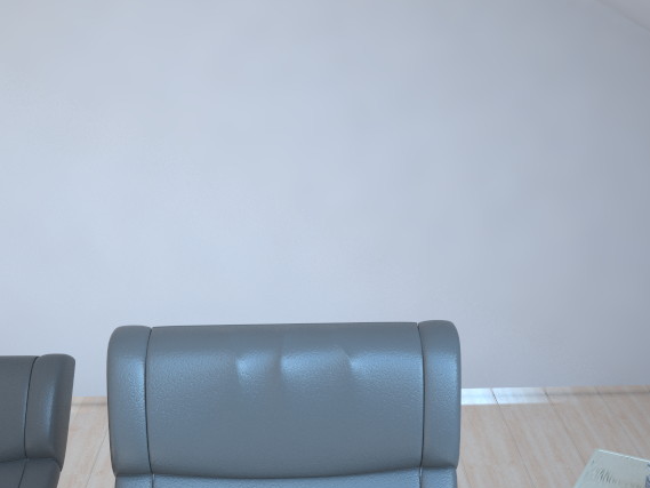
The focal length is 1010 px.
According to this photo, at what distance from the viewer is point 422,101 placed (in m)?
4.31

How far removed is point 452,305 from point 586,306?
0.62 metres

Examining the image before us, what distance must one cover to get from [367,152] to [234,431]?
8.01ft

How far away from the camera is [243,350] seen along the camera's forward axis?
6.83 feet

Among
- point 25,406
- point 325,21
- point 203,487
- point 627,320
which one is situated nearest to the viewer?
point 203,487

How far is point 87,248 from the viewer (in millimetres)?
4447

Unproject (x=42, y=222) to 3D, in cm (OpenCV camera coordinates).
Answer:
(-122, -9, 441)

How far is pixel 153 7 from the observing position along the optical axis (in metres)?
4.17

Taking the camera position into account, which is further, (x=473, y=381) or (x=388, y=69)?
(x=473, y=381)

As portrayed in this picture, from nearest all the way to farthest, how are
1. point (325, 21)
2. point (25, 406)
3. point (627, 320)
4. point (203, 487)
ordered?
1. point (203, 487)
2. point (25, 406)
3. point (325, 21)
4. point (627, 320)

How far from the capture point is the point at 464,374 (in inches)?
184

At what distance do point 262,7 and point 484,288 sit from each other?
157cm

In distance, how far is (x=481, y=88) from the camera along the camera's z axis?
4298 millimetres

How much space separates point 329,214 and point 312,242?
0.15 m

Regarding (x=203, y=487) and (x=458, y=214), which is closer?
(x=203, y=487)

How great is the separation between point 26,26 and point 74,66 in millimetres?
241

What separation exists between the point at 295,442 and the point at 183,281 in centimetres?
250

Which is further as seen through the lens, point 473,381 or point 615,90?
point 473,381

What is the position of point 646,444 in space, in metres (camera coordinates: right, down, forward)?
(1.36, 0.85, 4.25)

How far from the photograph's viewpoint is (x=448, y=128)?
171 inches

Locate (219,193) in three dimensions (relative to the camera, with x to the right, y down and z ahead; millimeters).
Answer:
(-454, -216, 4397)

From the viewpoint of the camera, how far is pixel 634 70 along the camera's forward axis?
4294mm

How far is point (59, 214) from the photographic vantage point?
440 centimetres
